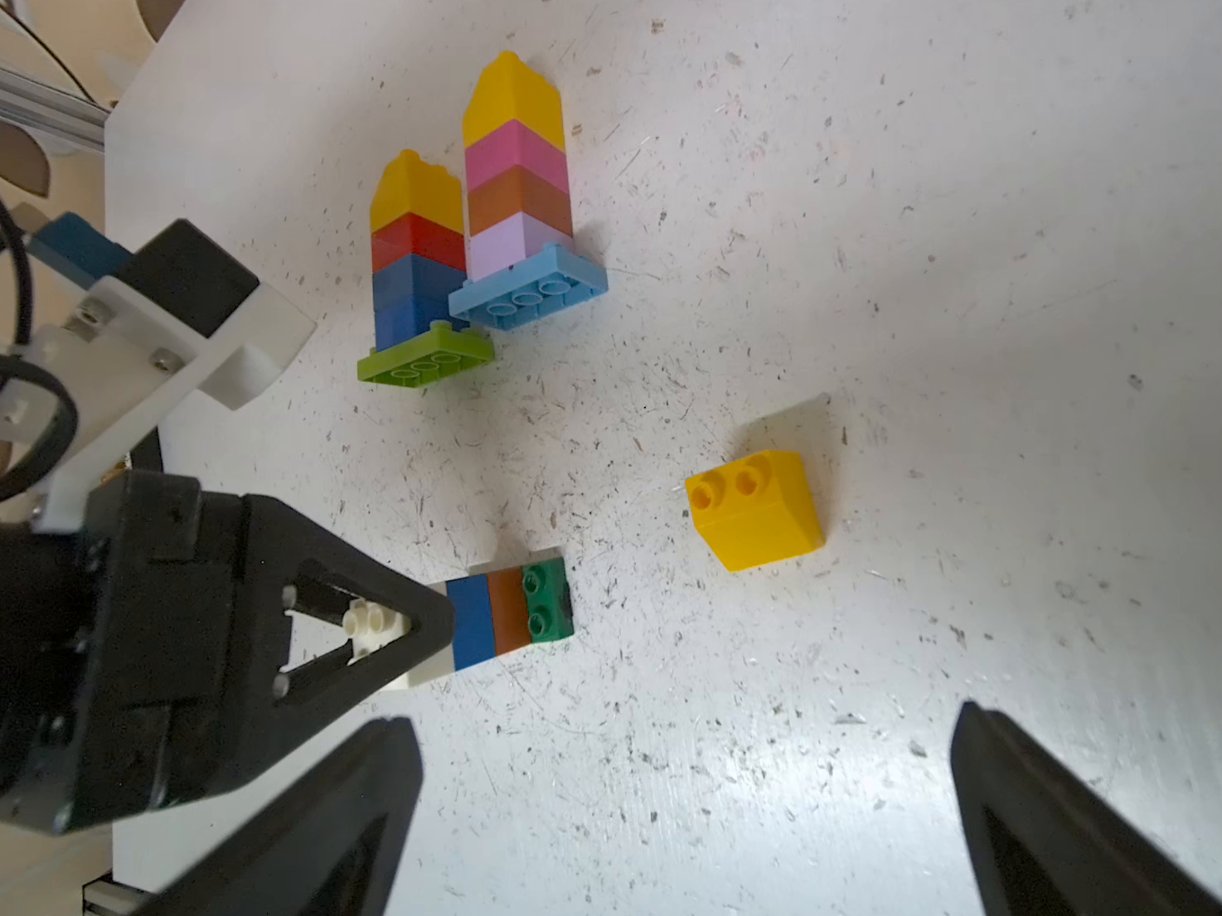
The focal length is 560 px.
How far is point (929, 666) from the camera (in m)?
0.173
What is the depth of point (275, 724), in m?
0.142
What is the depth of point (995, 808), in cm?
8.2
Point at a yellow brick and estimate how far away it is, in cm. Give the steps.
Pixel: (754, 511)
Edge pixels: (738, 460), (767, 562)
Size in the image = √((767 - 738)² + (562 - 460)²) = 106 px
Physical size ≈ 3.5 cm
Depth = focal length × physical size / size in the image = 560 × 3.5 / 106 = 18.5 cm
